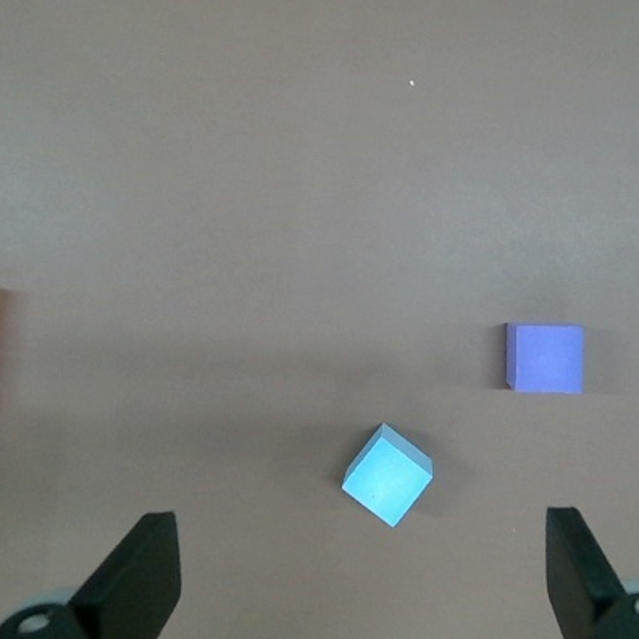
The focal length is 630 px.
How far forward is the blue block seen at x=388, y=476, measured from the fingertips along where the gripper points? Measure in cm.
38.1 centimetres from the fingertips.
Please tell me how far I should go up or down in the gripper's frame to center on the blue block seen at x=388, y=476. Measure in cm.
Move the gripper 15.0 centimetres down.
